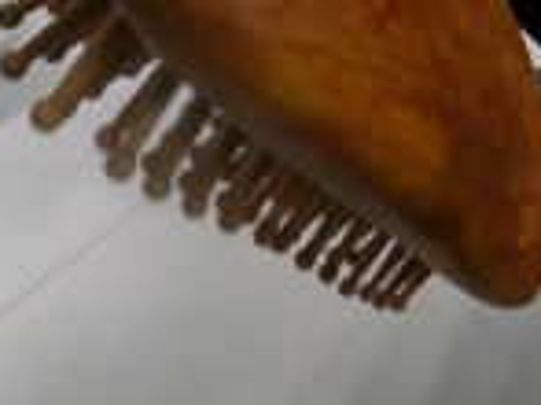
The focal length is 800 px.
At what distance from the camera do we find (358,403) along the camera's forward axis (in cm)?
30.7

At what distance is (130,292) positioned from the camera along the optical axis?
0.275m

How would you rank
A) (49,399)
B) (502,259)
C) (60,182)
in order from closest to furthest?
(502,259)
(49,399)
(60,182)

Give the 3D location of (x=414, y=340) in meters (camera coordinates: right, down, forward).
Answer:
(0.058, 0.057, 0.341)

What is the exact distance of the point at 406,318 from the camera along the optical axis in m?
0.345

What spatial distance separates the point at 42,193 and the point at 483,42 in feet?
0.639

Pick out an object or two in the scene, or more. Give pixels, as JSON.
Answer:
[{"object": "wooden bristles", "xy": [171, 130]}]

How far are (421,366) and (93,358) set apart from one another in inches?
5.66

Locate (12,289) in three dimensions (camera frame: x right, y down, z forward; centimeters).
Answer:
(-8.3, 2.8, 25.1)

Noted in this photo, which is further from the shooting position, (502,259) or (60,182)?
(60,182)

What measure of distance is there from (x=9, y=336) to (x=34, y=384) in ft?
0.056

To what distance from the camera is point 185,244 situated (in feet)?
0.984

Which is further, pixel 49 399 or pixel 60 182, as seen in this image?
pixel 60 182

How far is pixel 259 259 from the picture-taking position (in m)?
0.316

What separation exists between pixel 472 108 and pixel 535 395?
0.285 metres

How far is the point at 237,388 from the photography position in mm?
280

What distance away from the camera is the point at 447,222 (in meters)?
0.107

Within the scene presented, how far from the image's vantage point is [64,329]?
0.833 feet
